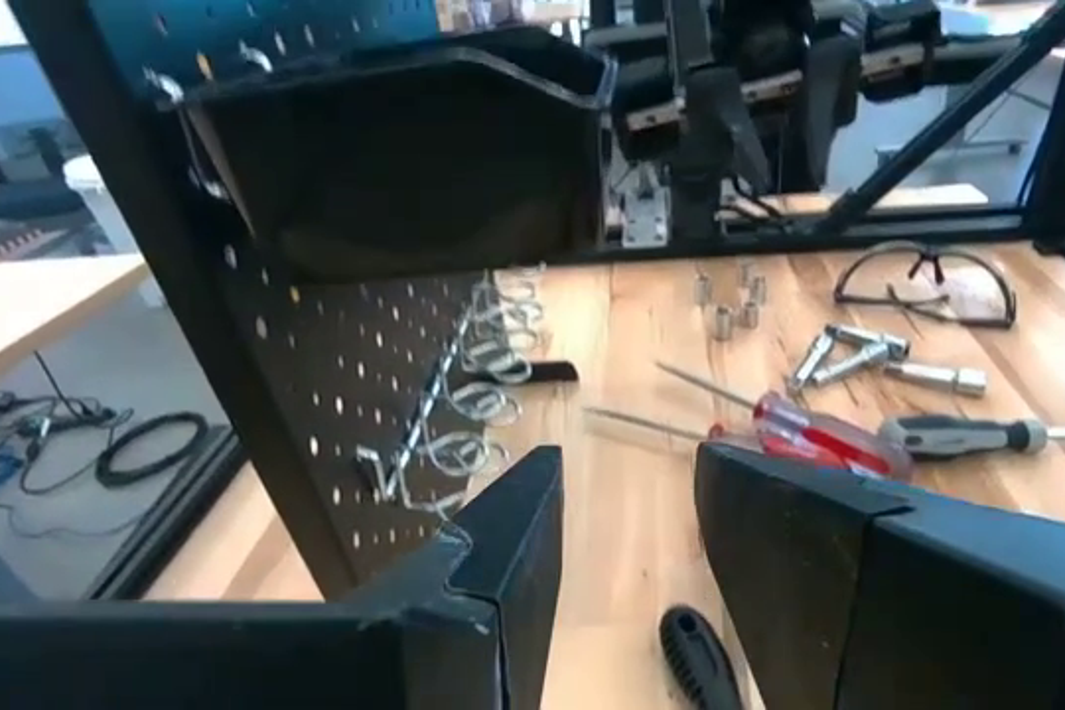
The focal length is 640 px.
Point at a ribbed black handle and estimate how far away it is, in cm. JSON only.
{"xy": [699, 659], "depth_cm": 30.3}
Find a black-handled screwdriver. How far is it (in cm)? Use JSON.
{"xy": [939, 436], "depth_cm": 41.1}
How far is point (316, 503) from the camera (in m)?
0.243
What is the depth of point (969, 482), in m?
0.405
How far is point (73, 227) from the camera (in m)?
3.286
